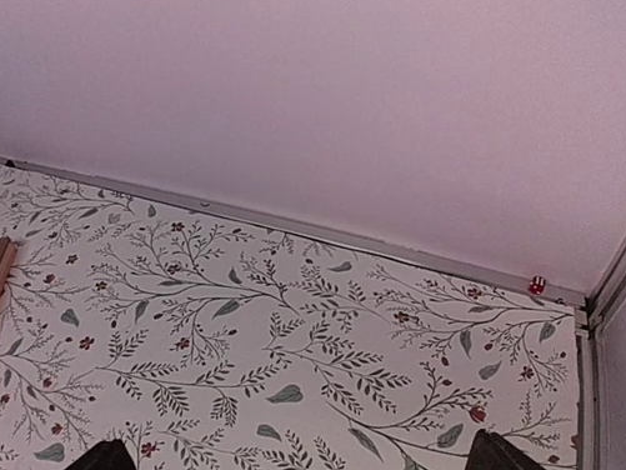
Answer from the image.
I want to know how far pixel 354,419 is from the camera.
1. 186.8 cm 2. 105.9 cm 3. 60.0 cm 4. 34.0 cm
4.

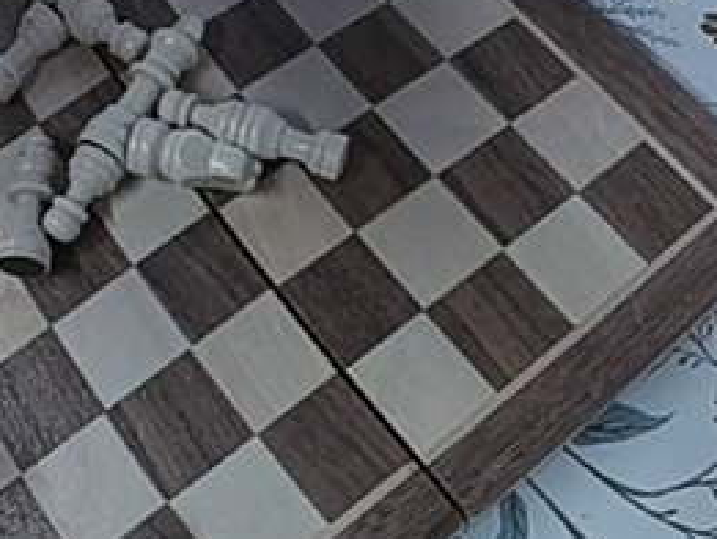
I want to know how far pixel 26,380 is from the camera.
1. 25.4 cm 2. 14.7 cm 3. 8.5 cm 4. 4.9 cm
1.

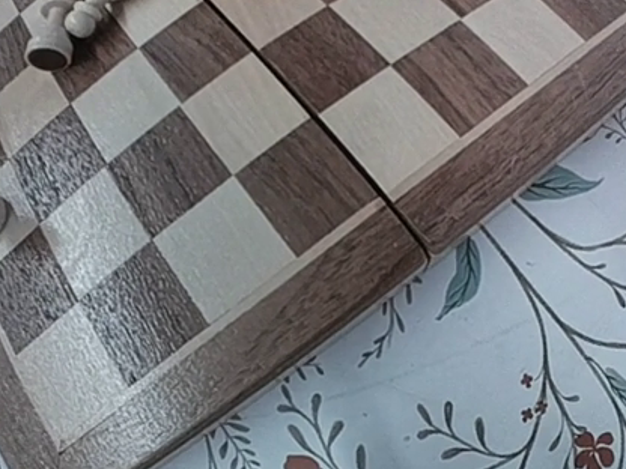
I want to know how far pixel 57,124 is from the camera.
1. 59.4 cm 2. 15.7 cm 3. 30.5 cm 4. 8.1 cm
2.

